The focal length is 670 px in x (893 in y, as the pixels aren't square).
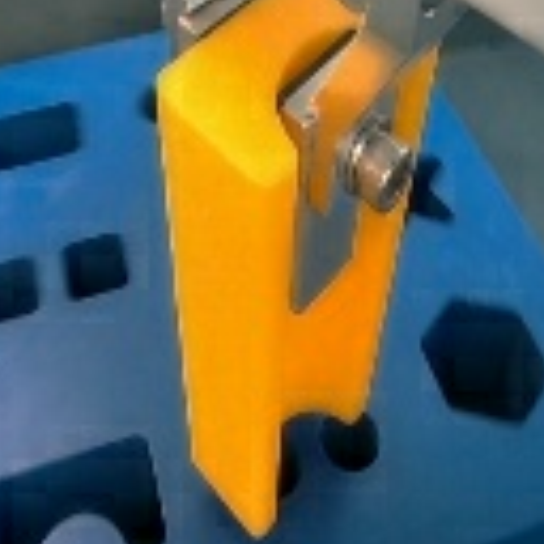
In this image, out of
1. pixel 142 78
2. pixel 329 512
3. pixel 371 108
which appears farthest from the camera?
pixel 142 78

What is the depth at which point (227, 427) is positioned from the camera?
16.7cm

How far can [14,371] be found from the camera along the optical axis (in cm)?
21.5

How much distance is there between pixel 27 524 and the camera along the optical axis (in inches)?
8.12

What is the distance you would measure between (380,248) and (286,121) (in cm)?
4.9

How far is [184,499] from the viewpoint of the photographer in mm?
193

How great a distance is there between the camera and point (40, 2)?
34.2cm

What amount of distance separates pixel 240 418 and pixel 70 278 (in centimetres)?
11.3

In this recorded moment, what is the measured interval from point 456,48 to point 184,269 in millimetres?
319

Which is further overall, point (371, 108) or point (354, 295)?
point (354, 295)

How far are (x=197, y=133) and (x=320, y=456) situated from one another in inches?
4.19

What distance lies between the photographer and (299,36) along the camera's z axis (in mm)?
131

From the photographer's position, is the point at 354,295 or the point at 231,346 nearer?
the point at 231,346

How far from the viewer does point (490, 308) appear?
0.792 feet

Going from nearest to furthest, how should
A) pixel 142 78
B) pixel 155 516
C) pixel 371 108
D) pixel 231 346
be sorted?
pixel 371 108 < pixel 231 346 < pixel 155 516 < pixel 142 78

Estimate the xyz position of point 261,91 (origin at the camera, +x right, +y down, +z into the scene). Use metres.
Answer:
(-0.002, -0.025, 0.124)

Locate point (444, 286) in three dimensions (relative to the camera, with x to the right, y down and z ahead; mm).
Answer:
(62, 4, 244)

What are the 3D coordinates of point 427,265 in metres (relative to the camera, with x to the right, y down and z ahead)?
(0.057, -0.001, 0.250)

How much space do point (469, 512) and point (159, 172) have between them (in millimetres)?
155

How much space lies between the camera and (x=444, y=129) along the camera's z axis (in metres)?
0.293

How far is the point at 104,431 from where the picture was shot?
0.205 metres

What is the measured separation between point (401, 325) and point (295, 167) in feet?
0.413

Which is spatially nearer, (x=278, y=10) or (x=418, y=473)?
(x=278, y=10)
